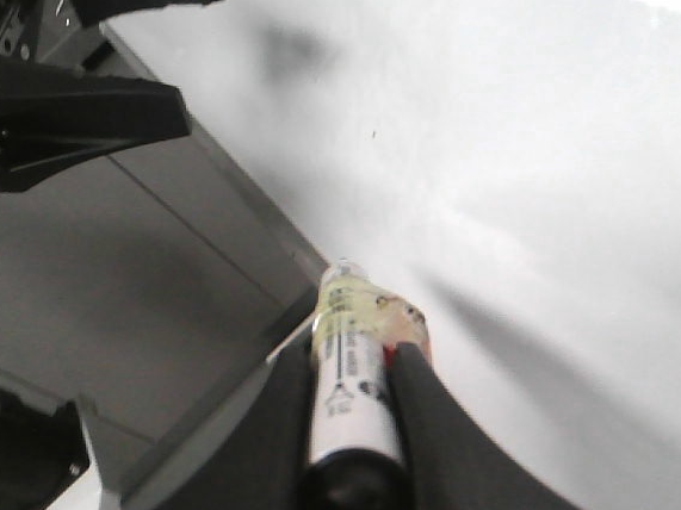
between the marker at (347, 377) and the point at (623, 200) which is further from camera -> The point at (623, 200).
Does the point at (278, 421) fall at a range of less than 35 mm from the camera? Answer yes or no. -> No.
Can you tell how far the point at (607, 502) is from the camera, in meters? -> 0.203 m.
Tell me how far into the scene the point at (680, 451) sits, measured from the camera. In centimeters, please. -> 17.5 cm.
